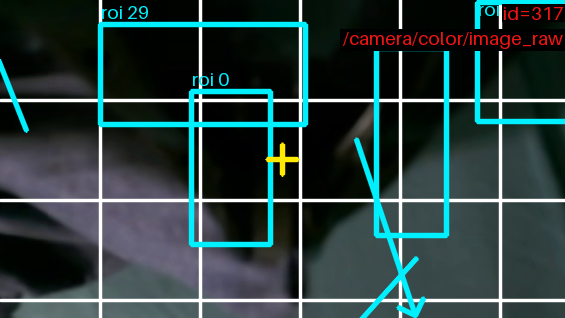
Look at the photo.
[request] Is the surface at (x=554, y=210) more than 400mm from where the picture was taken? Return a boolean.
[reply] false
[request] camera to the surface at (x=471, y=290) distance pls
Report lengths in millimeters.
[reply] approx. 224mm
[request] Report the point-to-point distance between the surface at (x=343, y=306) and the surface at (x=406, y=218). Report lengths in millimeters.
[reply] approx. 60mm
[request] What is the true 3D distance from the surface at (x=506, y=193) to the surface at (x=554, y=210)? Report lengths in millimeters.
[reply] approx. 19mm
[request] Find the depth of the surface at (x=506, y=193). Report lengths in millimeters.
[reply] approx. 215mm
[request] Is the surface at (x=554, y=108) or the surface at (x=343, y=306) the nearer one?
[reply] the surface at (x=554, y=108)
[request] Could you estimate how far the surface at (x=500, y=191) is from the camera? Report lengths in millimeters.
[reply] approx. 216mm
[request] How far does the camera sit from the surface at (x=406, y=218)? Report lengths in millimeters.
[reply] approx. 235mm
